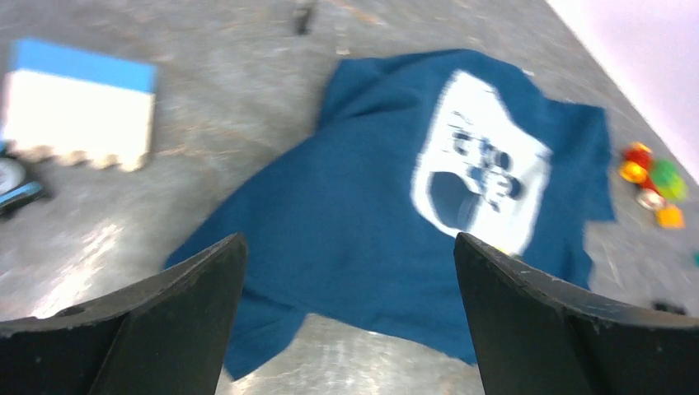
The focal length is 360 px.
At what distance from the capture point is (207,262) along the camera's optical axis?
110 millimetres

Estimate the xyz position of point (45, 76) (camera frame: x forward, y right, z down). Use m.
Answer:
(0.193, -0.170, -0.067)

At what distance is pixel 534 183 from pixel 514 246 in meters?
0.09

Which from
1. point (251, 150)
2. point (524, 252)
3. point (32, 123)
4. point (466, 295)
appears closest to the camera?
point (466, 295)

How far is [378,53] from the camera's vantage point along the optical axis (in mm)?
346

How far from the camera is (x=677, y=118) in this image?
65.3cm

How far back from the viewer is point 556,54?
508 mm

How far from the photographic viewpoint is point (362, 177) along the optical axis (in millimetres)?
296

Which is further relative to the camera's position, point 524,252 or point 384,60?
point 524,252

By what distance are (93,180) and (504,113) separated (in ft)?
1.35

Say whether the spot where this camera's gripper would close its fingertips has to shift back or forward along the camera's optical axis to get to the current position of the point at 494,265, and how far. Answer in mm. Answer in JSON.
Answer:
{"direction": "back", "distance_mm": 42}

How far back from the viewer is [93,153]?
0.21 metres

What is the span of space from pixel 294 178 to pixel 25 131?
0.15m

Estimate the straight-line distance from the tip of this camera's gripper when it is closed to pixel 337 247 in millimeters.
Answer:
128

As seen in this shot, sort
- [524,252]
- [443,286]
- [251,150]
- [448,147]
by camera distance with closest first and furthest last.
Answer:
[251,150] → [443,286] → [448,147] → [524,252]

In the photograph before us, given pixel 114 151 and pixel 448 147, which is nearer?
pixel 114 151

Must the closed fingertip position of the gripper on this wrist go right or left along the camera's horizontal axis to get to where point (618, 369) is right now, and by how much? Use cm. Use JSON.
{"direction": "right", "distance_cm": 4.5}

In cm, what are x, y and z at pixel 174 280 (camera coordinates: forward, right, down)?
(9.4, -4.8, 2.2)

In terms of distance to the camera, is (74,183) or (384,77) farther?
(384,77)

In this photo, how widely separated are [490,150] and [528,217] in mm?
96

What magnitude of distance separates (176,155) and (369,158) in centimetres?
14.8

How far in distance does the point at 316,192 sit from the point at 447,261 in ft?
0.48

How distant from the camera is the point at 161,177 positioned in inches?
9.47

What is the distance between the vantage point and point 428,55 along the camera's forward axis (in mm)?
375

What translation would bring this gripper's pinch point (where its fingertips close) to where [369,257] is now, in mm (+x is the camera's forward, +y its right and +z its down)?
(138, 14, 29)

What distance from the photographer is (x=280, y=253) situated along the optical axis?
25.2 centimetres

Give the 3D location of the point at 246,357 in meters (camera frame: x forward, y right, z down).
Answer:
(0.238, -0.073, 0.107)
